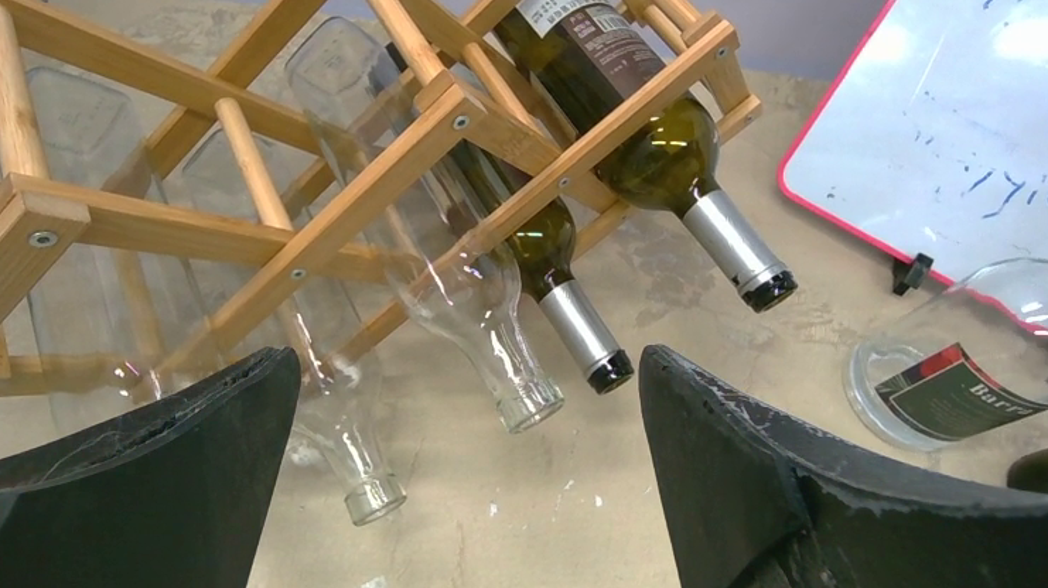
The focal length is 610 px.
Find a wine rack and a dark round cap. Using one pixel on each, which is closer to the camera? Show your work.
Wine rack: pixel (3, 226), depth ≈ 18.4 cm
Dark round cap: pixel (778, 287), depth ≈ 32.3 cm
Depths: 18.4 < 32.3
Closer to the camera: wine rack
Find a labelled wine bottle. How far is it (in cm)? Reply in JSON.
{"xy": [540, 243], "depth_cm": 38.5}
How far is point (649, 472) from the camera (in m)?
0.420
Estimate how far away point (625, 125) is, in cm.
32.0
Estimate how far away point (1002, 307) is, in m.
0.500
